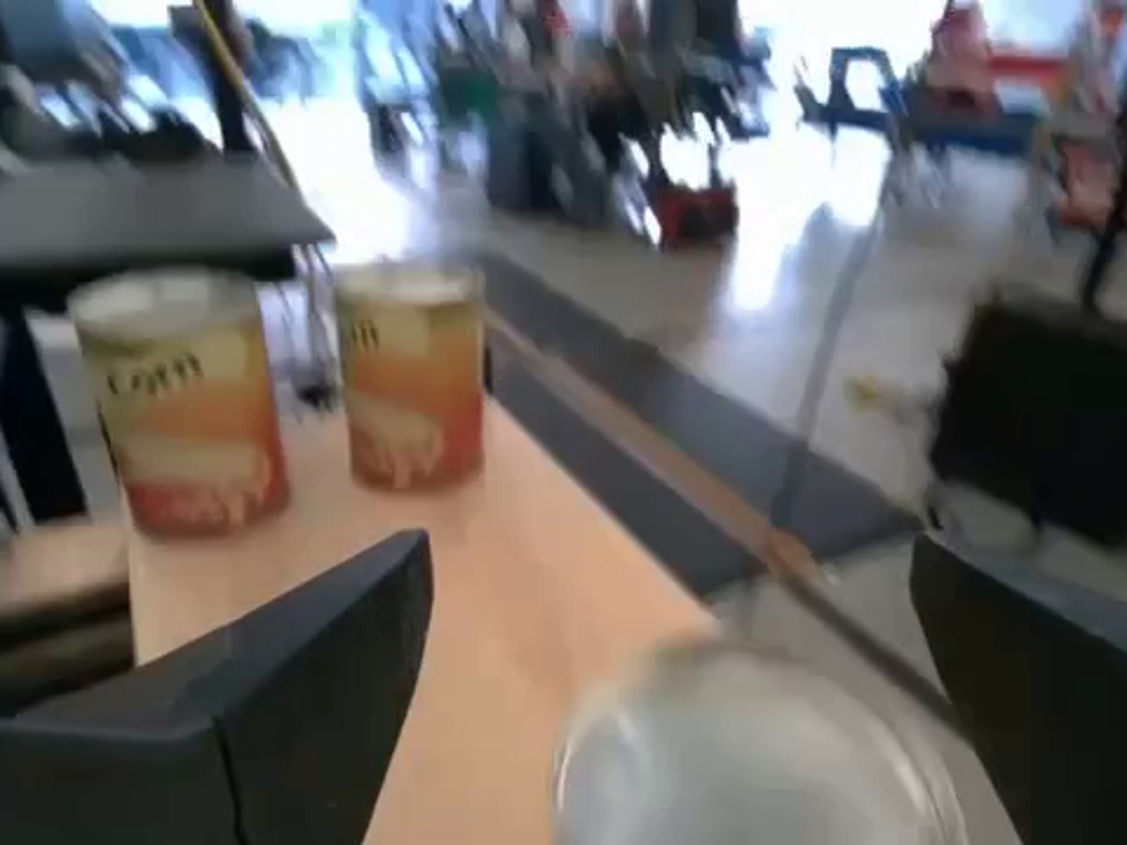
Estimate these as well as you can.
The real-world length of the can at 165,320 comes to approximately 11.2 centimeters.
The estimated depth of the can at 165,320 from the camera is 28.5 centimeters.
